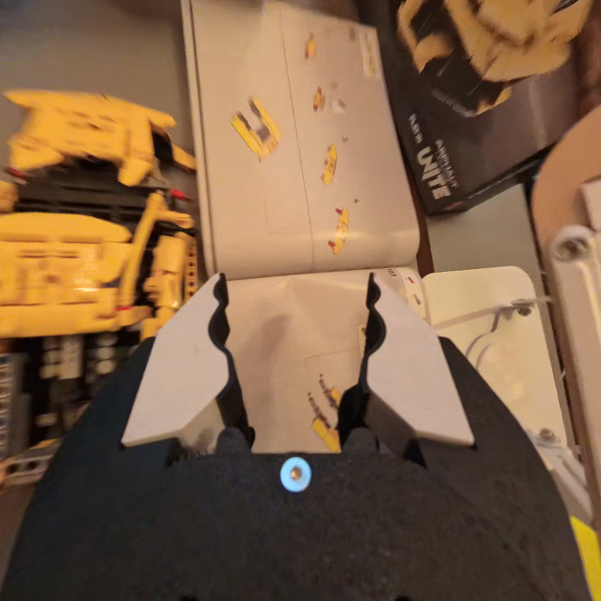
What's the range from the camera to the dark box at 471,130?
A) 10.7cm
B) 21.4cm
B
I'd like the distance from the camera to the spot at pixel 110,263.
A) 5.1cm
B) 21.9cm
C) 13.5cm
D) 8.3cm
C
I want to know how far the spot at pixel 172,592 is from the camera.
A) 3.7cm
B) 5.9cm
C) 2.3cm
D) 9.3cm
A
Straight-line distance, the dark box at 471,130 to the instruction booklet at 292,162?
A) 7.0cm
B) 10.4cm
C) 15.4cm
C
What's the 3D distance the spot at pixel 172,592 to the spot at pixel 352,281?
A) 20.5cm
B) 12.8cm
A
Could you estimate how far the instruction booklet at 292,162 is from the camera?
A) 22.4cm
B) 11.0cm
A
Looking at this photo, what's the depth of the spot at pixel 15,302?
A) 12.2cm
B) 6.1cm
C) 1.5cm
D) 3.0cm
A
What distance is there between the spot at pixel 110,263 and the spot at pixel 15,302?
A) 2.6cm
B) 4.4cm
B
